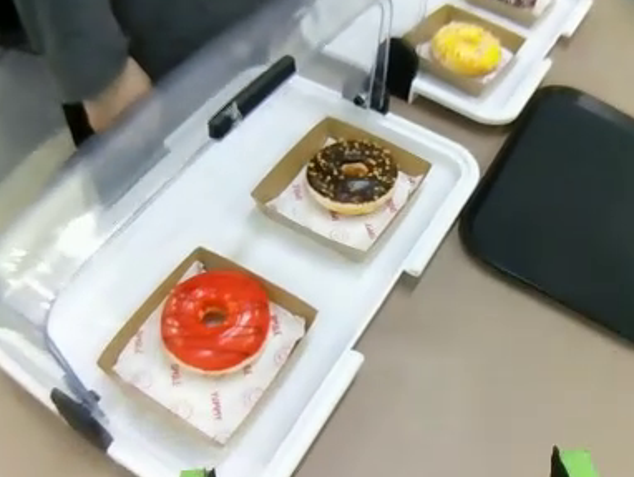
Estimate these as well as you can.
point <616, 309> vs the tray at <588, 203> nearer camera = Point <616, 309>.
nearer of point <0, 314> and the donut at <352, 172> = Point <0, 314>.
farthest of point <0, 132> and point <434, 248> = Point <0, 132>.
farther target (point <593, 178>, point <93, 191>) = Point <593, 178>.
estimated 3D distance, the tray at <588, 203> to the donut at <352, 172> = 274 millimetres.
